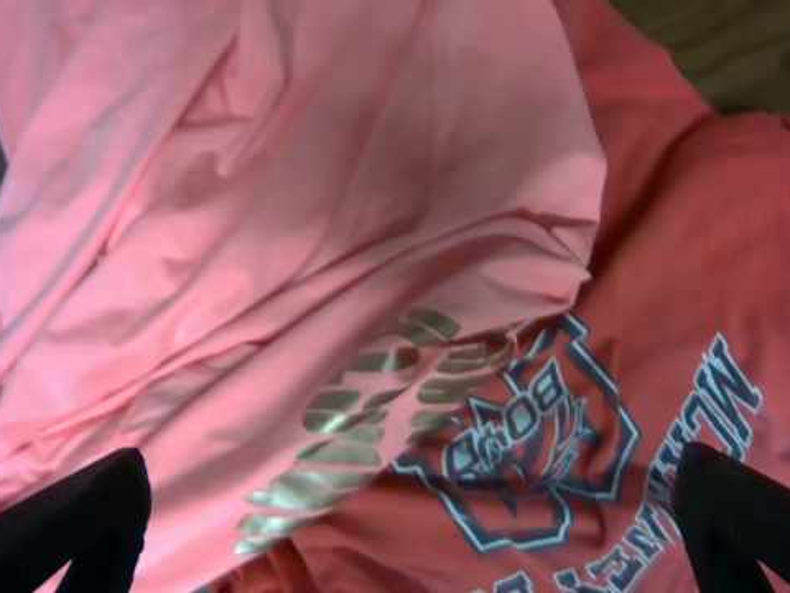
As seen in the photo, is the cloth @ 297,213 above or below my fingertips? In the photo, the cloth @ 297,213 is above the fingertips.
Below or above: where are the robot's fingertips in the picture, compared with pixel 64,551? The robot's fingertips appear above pixel 64,551 in the picture.
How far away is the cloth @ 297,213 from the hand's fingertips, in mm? About 223 millimetres straight-line.
